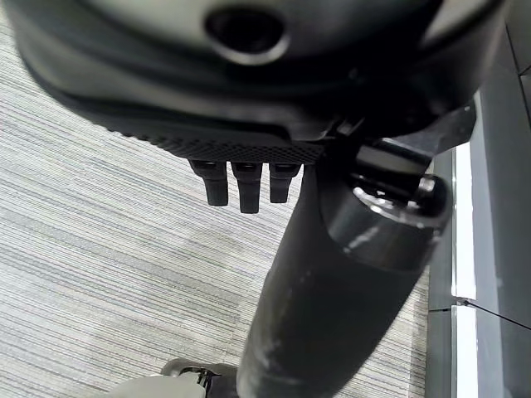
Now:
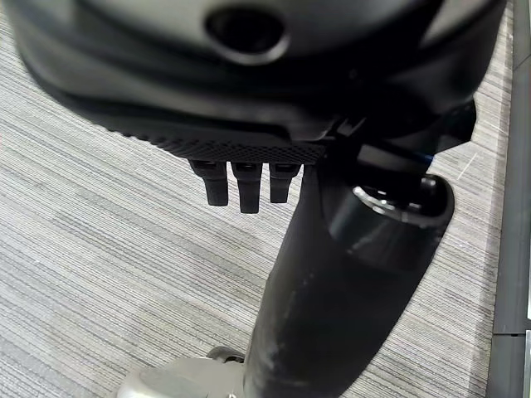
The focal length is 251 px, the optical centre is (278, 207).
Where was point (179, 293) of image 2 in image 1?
[128, 312]
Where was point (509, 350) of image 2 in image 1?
[441, 323]
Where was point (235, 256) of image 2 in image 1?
[186, 266]
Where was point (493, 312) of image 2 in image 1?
[427, 291]
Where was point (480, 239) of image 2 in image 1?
hidden
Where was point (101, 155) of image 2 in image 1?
[27, 171]
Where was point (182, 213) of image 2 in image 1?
[125, 227]
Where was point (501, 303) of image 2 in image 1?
[433, 283]
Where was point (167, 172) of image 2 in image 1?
[105, 186]
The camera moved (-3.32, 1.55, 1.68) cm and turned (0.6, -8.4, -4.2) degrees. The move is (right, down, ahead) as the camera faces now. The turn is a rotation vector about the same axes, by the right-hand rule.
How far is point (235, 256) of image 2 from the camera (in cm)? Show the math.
In image 1: (186, 266)
Lens distortion: small
Corrected for the turn = (186, 266) rotated by (-0.6, 8.4, 4.2) degrees = (222, 261)
Parallax in x = 222 - 235 = -13 px
Pixels from centre = 222 - 278 = -56 px
Depth = (focal length · move right - pixels from centre · move ahead) / parallax = (251 · (-3.32) - (-56) · 1.68) / (-13) = (-833.32 - (-94.08)) / (-13) = -739.24 / (-13) = 56.9 cm
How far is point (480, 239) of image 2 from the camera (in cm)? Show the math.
In image 1: hidden, so can't triangulate
Estimated depth ≈ 63.9 cm
